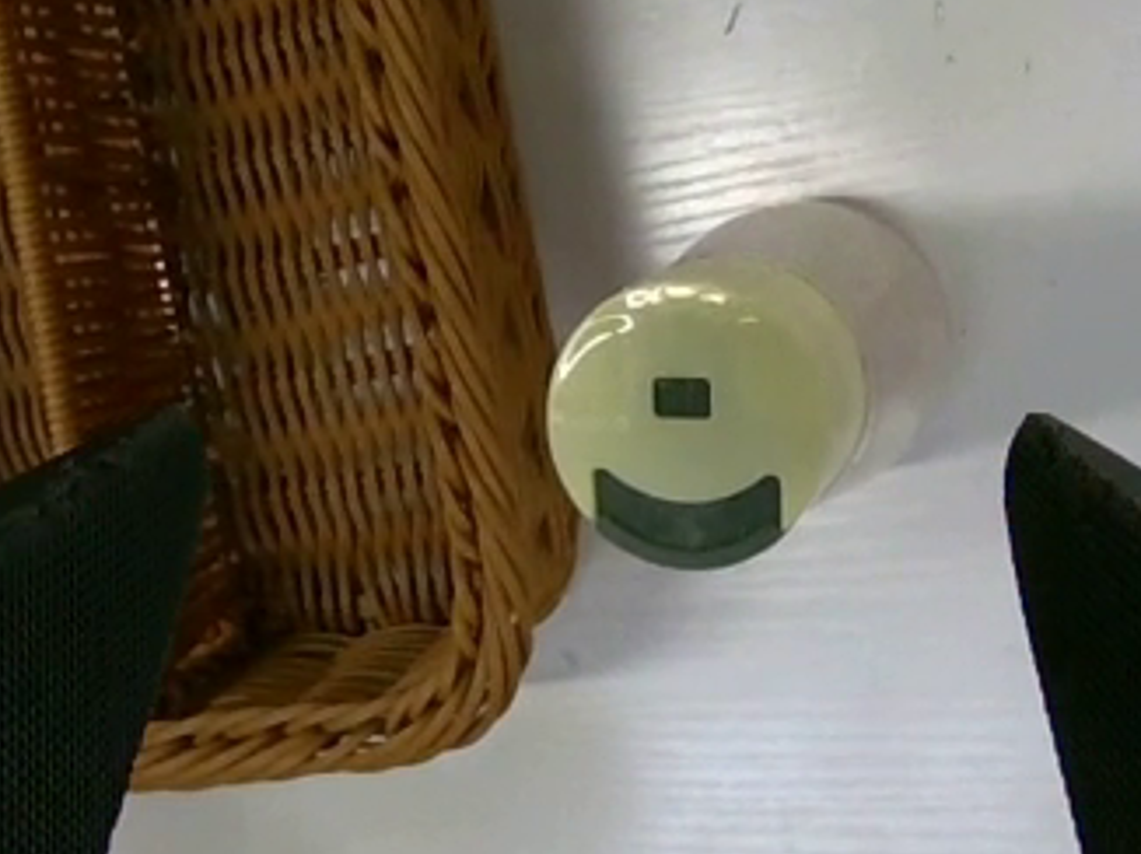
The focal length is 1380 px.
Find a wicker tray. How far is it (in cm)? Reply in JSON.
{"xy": [5, 64], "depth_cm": 30.9}
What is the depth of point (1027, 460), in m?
0.140
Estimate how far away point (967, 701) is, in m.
0.312
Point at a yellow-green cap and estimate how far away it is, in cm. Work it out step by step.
Position in the image: (705, 404)
Edge pixels: (593, 518), (818, 292)
Size in the image = √((818 − 593)² + (518 − 292)²) = 319 px
Actual size ≈ 5.2 cm
Depth = focal length × actual size ÷ size in the image = 1380 × 5.2 ÷ 319 = 22.5 cm
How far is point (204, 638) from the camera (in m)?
0.340
